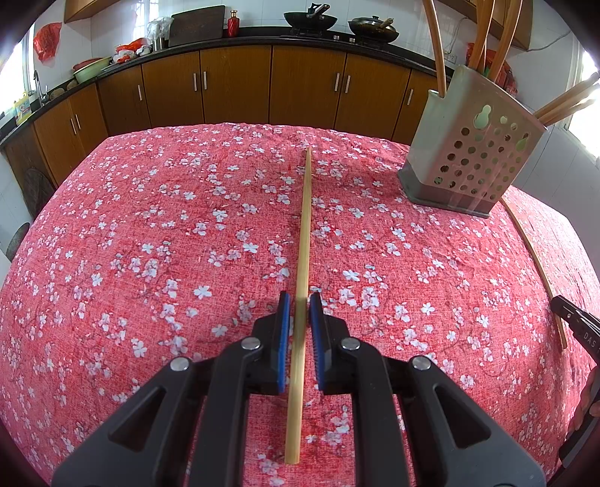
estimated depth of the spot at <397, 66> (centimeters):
87.1
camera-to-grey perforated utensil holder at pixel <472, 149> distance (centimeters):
14.8
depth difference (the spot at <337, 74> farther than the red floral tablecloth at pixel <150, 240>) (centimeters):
79.8
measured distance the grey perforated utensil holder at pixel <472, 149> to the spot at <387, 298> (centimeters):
15.4
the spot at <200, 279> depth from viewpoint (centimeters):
13.2
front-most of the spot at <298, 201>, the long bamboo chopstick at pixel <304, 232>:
long bamboo chopstick at pixel <304, 232>
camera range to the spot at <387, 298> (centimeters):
13.7
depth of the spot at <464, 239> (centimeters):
18.1
